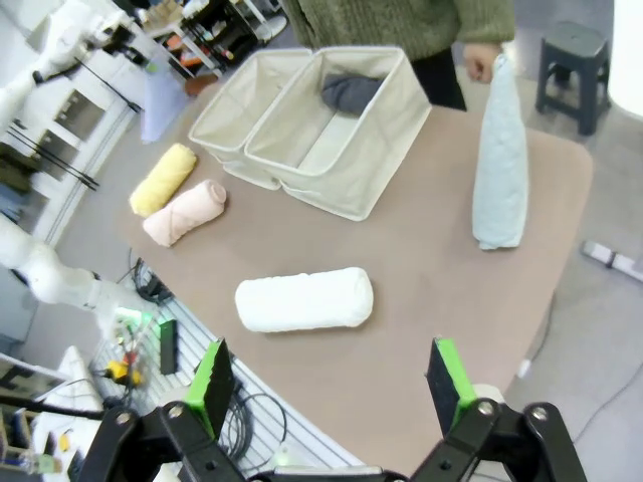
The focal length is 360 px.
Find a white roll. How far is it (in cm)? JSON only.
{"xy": [334, 298], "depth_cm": 50.8}
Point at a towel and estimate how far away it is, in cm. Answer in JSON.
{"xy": [197, 206], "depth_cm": 77.4}
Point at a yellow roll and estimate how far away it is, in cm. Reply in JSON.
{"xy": [175, 166], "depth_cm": 90.1}
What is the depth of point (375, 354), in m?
0.522
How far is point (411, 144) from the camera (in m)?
0.639
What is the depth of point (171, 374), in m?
0.881
